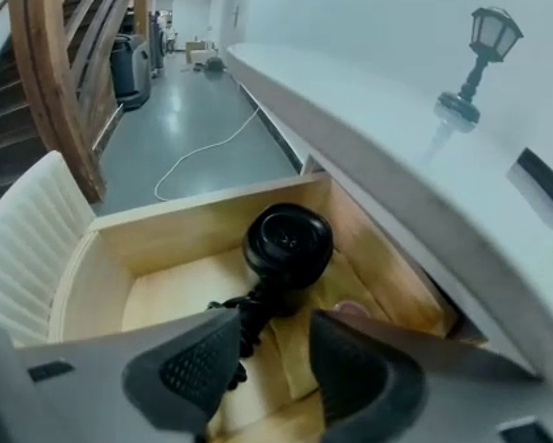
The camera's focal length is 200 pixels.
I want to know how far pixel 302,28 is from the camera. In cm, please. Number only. 98.5
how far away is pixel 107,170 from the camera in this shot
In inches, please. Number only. 43.0
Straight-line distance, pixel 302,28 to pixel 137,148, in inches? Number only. 58.7
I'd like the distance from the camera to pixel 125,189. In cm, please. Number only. 104.0
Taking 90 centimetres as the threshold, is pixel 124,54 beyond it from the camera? Yes.
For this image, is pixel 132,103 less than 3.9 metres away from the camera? Yes.
